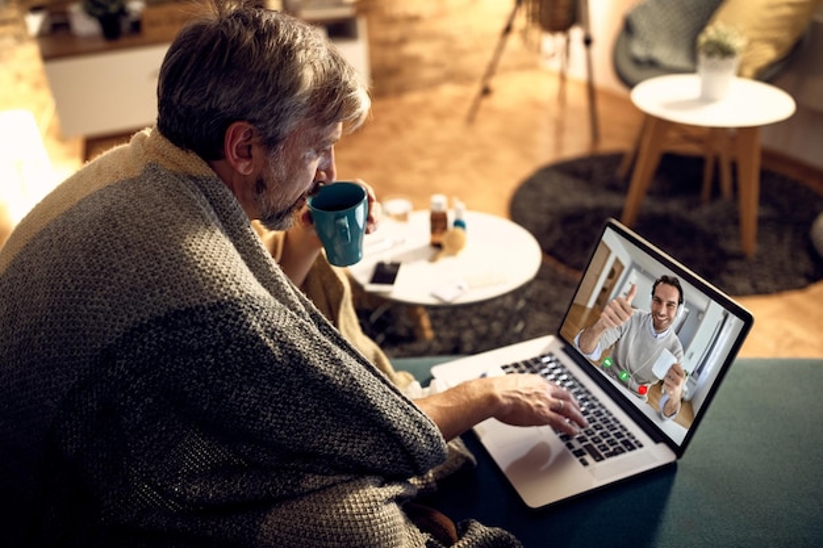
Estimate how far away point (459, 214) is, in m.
1.913
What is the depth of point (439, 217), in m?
1.904
